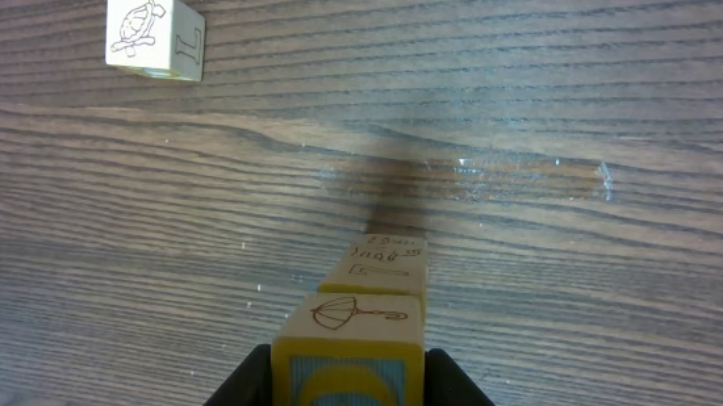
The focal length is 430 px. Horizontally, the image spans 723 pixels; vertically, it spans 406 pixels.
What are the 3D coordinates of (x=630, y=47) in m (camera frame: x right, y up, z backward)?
(0.115, 0.066, -0.182)

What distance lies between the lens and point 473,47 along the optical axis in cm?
19.1

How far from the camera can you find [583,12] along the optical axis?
0.184m

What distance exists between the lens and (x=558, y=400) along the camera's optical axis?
198 millimetres

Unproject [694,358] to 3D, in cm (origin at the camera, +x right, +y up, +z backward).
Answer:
(15.0, -7.0, -18.8)

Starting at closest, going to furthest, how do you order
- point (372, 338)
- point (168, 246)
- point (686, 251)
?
point (372, 338)
point (686, 251)
point (168, 246)

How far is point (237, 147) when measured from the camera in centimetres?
21.0

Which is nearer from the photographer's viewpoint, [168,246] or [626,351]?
[626,351]

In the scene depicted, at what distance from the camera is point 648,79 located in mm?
182

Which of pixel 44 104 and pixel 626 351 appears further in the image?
pixel 44 104

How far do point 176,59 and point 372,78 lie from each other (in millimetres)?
86

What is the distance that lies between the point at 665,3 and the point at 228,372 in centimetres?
26.6

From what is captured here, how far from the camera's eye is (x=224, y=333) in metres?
0.219

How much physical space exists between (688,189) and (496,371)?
4.62 inches

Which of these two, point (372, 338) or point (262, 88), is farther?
point (262, 88)

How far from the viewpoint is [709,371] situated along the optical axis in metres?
0.188

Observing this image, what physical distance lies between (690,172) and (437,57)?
0.121 m

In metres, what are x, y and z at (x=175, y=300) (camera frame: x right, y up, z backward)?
(-0.097, -0.051, -0.222)

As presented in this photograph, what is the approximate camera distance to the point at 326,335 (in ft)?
0.272

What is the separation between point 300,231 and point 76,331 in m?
0.141

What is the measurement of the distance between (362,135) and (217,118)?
0.237 feet

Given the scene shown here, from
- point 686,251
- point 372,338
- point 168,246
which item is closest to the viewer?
point 372,338

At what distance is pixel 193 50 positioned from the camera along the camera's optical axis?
0.198 meters
